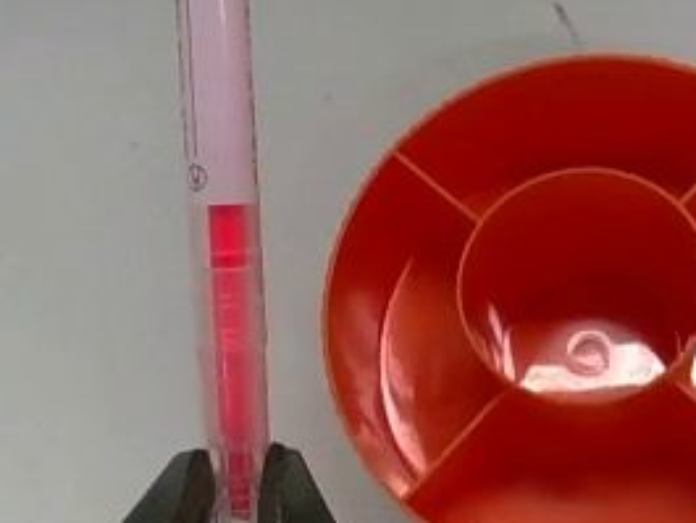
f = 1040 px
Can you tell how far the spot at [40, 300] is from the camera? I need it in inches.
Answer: 17.2 inches or so.
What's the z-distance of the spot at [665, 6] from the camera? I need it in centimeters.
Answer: The camera is 40.9 centimeters from the spot at [665, 6].
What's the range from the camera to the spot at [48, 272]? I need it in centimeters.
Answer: Close to 44.0 centimeters.
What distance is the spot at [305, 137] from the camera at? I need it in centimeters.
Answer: Estimated at 42.9 centimeters.
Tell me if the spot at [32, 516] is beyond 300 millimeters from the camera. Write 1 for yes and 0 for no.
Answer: 1
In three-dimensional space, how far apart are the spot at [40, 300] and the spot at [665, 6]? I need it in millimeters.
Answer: I get 277 millimeters.
